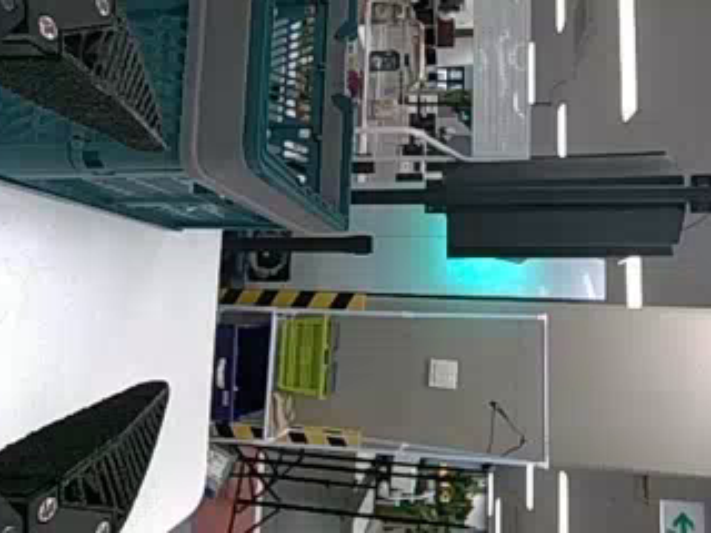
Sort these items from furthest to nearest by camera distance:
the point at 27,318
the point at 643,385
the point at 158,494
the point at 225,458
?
the point at 225,458, the point at 643,385, the point at 158,494, the point at 27,318

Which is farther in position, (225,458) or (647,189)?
(225,458)

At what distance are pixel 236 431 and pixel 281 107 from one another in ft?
5.490

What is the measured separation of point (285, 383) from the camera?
1.983 metres

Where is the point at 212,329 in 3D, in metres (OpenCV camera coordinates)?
(-0.224, 0.099, 0.754)

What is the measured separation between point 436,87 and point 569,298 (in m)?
5.676

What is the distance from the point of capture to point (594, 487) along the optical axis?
3.048 meters

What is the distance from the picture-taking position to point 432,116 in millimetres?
7417

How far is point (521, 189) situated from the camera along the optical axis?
146.9cm

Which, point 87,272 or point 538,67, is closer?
point 87,272

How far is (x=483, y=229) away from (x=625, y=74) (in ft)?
11.414

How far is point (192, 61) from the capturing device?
32.5 cm

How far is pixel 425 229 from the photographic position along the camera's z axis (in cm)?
235.7

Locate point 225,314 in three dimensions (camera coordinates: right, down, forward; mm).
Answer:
(-623, 229, 2315)

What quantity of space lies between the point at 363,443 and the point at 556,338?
967 millimetres

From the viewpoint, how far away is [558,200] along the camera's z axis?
57.81 inches

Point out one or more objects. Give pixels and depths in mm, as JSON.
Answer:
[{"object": "basket", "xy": [221, 123], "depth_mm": 323}]

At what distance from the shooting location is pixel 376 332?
226.9 centimetres
